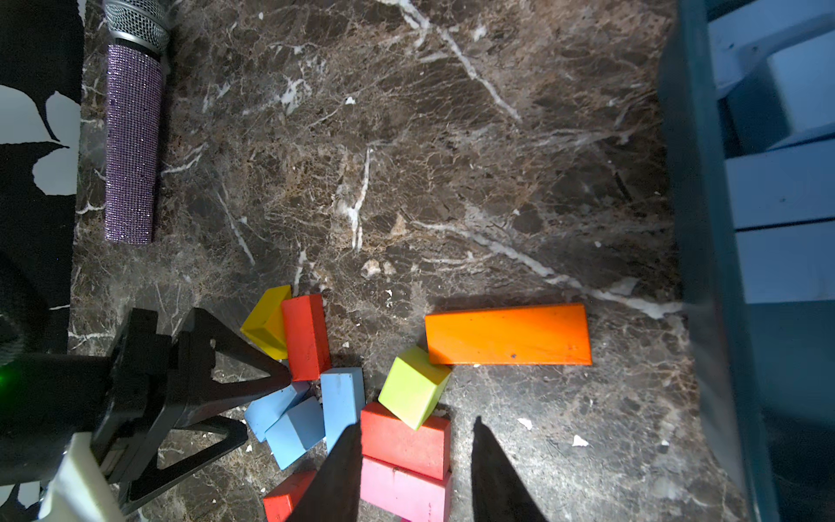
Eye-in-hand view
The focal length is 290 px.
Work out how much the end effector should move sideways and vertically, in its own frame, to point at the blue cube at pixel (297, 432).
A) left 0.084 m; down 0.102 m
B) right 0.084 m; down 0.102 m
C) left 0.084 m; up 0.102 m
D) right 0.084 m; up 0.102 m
A

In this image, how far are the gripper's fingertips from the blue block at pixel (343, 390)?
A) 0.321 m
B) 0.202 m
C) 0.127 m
C

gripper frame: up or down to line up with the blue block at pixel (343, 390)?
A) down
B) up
A

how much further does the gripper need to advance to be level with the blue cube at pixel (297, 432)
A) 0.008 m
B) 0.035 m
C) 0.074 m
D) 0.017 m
C

